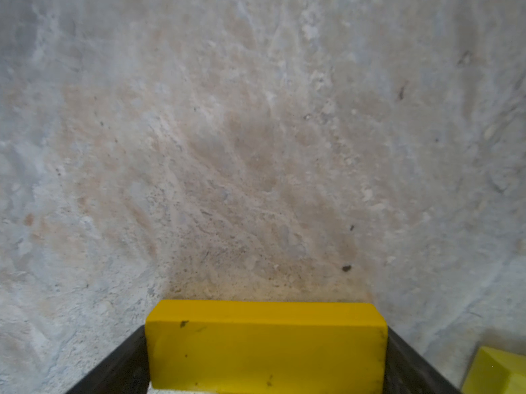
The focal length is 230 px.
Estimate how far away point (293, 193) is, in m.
0.090
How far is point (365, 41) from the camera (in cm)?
8.0
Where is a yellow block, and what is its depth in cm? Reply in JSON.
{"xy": [221, 346], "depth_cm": 8.2}
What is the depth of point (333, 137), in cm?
8.6
